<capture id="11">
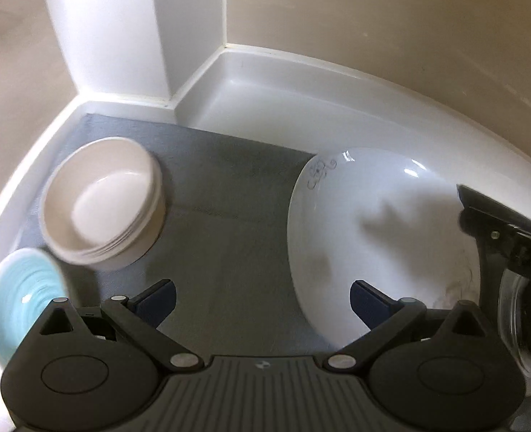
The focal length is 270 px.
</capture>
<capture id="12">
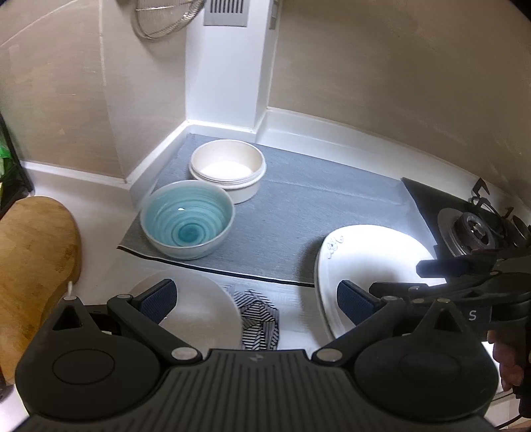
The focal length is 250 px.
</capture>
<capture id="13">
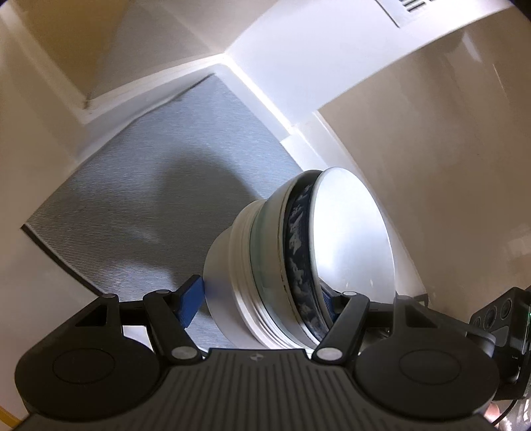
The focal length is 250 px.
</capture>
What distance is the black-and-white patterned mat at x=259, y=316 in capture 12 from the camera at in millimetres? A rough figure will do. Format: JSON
{"result_mm": 275}
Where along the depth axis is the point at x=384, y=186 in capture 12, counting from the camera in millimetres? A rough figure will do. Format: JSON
{"result_mm": 478}
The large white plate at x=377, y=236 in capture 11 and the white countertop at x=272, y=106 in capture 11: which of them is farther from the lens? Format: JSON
{"result": "white countertop"}
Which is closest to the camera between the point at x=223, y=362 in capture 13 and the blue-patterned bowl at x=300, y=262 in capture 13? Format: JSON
{"result": "point at x=223, y=362 in capture 13"}
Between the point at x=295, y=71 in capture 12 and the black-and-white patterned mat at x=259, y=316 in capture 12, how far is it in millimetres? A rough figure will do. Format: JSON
{"result_mm": 498}
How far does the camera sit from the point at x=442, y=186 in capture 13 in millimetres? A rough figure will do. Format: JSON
{"result_mm": 383}
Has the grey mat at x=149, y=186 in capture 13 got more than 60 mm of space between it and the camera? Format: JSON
{"result": true}
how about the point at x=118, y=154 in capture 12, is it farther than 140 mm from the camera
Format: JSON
{"result": true}
